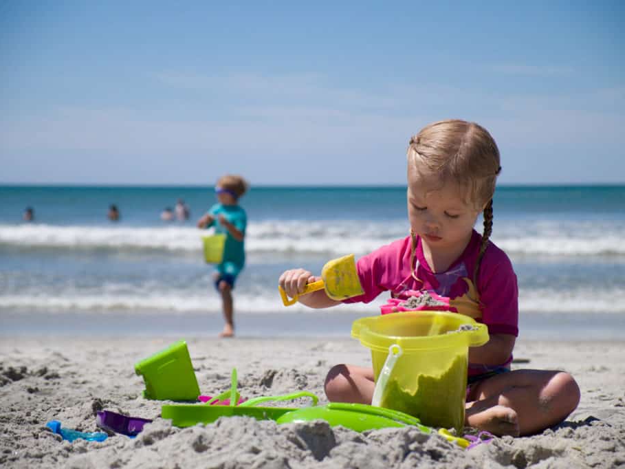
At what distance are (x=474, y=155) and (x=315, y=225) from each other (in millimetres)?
16227

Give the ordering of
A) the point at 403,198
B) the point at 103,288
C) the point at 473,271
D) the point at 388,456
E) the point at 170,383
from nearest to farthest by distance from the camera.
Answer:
the point at 388,456 → the point at 473,271 → the point at 170,383 → the point at 103,288 → the point at 403,198

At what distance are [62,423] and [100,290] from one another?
18.8ft

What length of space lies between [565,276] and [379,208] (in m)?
19.6

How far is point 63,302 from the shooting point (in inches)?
291

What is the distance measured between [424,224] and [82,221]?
71.3ft

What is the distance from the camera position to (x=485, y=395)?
2388mm

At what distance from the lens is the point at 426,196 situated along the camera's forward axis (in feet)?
7.51

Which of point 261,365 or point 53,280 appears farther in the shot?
point 53,280

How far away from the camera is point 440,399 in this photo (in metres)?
2.16

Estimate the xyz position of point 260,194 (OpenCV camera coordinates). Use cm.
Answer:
(-370, -285, 4472)

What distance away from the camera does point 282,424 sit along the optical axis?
1.95 metres

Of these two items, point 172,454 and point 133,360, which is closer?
point 172,454

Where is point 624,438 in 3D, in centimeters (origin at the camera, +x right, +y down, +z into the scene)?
(115, 75, 230)

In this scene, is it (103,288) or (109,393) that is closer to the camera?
(109,393)

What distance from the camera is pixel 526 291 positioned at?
25.5 ft

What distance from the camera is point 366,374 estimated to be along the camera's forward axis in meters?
2.53

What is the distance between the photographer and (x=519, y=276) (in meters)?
8.99

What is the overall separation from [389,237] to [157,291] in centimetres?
797

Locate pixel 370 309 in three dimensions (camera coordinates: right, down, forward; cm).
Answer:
(64, 83, 699)

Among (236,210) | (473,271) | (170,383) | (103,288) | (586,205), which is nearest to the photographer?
(473,271)

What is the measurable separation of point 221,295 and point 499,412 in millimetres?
4115

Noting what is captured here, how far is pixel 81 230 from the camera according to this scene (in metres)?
15.4
